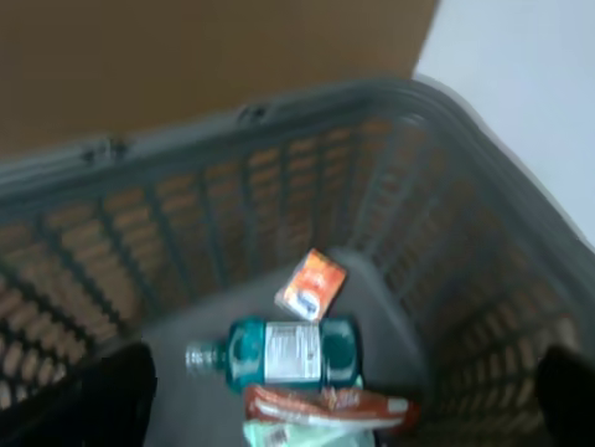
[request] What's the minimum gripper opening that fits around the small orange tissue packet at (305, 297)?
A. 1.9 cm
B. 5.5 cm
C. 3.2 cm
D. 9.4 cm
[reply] B.
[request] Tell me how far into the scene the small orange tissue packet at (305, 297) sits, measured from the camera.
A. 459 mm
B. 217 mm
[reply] A.
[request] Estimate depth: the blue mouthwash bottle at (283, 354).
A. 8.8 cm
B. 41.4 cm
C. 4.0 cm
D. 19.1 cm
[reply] B.
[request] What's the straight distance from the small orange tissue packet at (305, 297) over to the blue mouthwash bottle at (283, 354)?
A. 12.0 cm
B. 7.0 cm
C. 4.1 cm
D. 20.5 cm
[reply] B.
